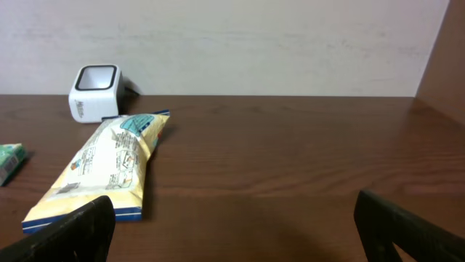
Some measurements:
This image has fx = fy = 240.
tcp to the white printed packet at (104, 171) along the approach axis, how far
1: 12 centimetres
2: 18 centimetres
2

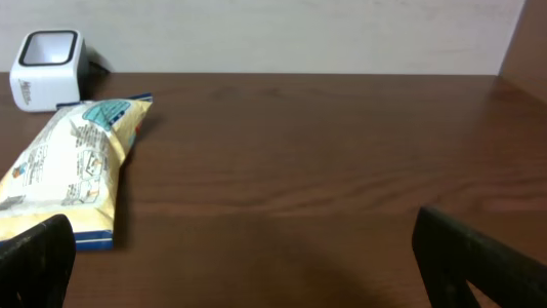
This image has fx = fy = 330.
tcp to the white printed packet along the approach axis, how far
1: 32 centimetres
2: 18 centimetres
2

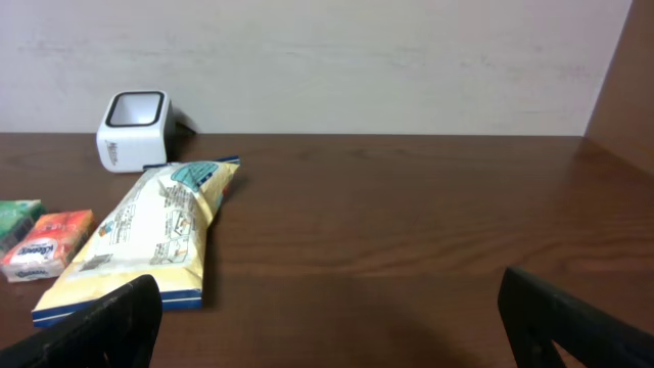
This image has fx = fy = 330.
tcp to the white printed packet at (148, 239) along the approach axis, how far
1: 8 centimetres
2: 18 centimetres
2

